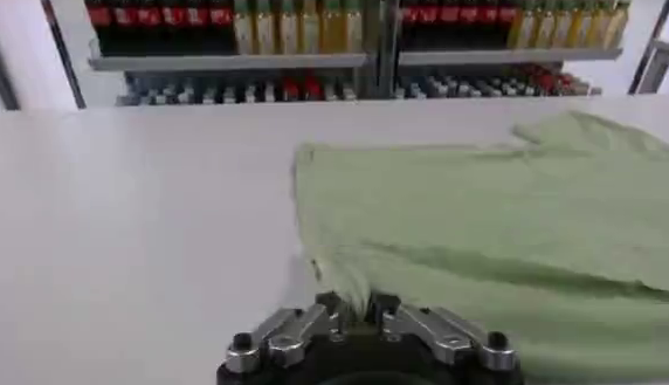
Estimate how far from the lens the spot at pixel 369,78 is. 135.6cm
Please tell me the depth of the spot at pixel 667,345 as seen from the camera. 25.4cm
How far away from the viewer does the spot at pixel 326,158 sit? 48.7cm
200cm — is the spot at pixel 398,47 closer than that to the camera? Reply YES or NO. YES
